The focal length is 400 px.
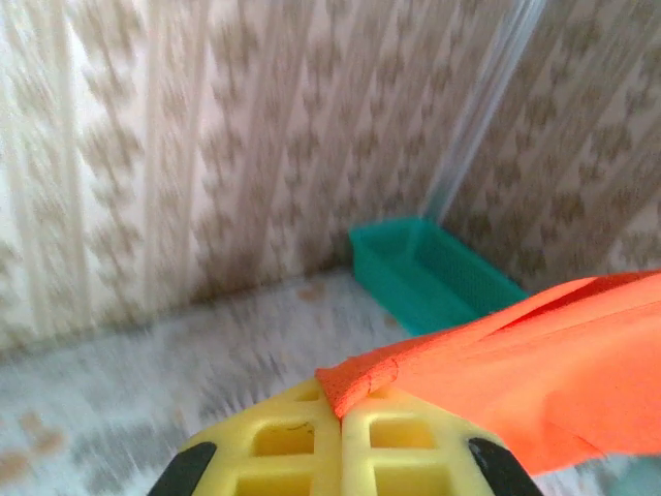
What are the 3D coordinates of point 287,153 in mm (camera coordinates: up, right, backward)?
(152, -74, -642)

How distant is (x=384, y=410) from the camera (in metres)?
0.073

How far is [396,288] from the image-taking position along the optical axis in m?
0.779

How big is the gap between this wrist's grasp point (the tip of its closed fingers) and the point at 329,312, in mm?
699

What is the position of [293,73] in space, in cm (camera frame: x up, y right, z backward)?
(24.6, -5.7, -56.5)

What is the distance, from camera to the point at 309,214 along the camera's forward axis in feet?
2.483

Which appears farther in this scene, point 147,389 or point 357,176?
point 357,176

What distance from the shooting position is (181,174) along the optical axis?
549 mm

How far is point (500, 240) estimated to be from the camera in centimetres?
89.1

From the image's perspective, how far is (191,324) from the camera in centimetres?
66.9

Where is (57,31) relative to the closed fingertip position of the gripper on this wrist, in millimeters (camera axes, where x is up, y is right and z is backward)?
(243, -268, -290)

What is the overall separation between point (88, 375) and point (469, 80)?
0.843 metres

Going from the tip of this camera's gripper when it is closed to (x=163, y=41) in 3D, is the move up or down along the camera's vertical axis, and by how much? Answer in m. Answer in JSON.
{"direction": "up", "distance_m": 0.264}

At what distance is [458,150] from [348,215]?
30.5 cm

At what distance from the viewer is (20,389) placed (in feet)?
1.671

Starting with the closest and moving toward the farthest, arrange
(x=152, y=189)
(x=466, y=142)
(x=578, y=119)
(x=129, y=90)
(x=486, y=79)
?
(x=129, y=90)
(x=152, y=189)
(x=578, y=119)
(x=486, y=79)
(x=466, y=142)

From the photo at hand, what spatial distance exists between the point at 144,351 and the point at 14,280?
0.193m

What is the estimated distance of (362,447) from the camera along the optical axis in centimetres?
6.1

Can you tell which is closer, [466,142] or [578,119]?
[578,119]

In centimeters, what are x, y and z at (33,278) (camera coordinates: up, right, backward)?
(-3.8, -38.2, -50.6)

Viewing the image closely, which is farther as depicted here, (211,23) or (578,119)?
(578,119)

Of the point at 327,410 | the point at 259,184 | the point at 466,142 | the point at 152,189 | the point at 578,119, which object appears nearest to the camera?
the point at 327,410

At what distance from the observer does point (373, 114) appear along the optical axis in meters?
0.706

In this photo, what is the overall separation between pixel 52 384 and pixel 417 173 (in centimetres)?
75.5

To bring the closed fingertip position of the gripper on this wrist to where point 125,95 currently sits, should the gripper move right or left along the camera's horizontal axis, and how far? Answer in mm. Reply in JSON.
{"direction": "left", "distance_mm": 238}

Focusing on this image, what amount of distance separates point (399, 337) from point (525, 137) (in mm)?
478

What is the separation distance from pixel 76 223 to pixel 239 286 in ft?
1.010
